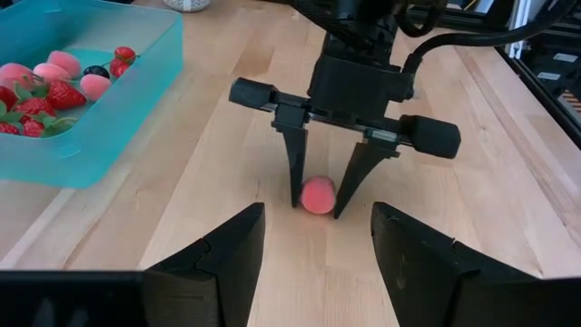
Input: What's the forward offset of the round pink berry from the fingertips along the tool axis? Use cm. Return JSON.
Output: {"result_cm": 13.5}
